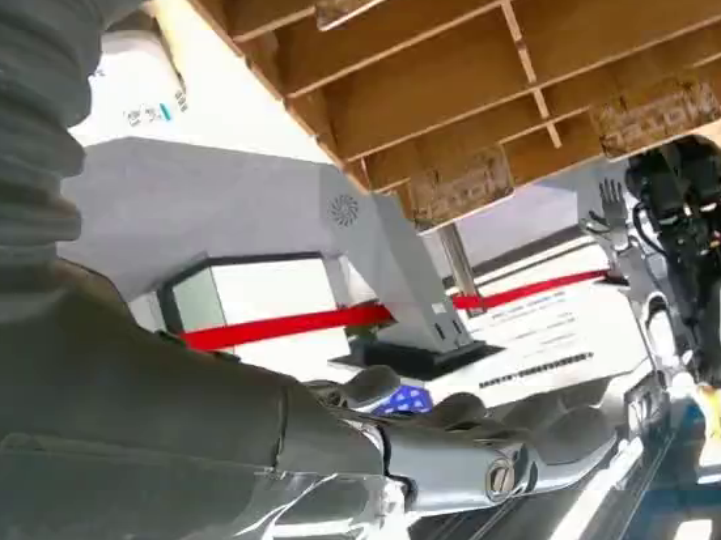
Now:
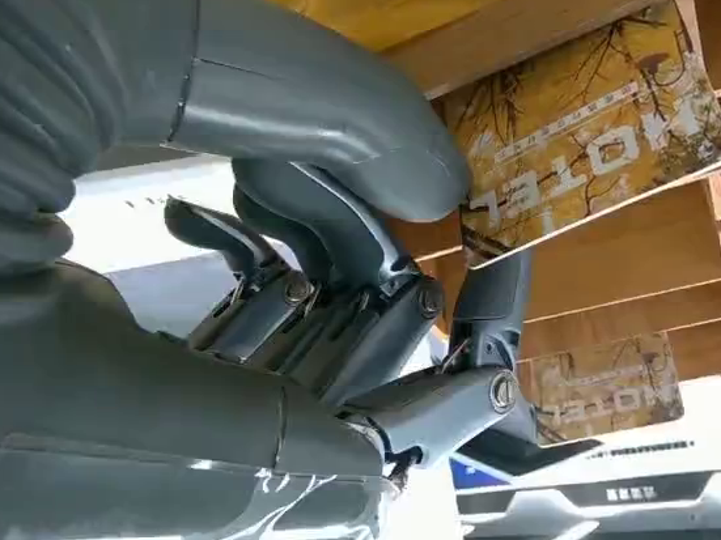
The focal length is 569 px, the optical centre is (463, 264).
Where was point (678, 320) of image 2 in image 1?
[507, 132]
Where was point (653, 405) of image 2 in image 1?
[494, 191]
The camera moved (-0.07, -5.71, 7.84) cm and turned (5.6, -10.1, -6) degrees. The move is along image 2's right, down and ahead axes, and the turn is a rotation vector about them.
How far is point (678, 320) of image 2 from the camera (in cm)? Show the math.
Same point in image 1: (507, 132)
Lens distortion: small
Without the rotation = (507, 132) rotated by (-5.6, 10.1, 6) degrees = (620, 197)
Parallax in y = 197 - 320 = -123 px
Pixels from centre = 197 - 264 = -67 px
Depth = (focal length × move down - pixels from centre × move ahead) / parallax = (569 × (-5.71) - (-67) × 7.84) / (-123) = (-3248.99 - (-525.28)) / (-123) = -2723.71 / (-123) = 22.1 cm
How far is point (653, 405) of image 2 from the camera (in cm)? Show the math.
Same point in image 1: (494, 191)
Lens distortion: small
Without the rotation = (494, 191) rotated by (-5.6, 10.1, 6) degrees = (601, 255)
Parallax in y = 255 - 405 = -150 px
Pixels from centre = 255 - 264 = -9 px
Depth = (focal length × move down - pixels from centre × move ahead) / parallax = (569 × (-5.71) - (-9) × 7.84) / (-150) = (-3248.99 - (-70.56)) / (-150) = -3178.43 / (-150) = 21.2 cm
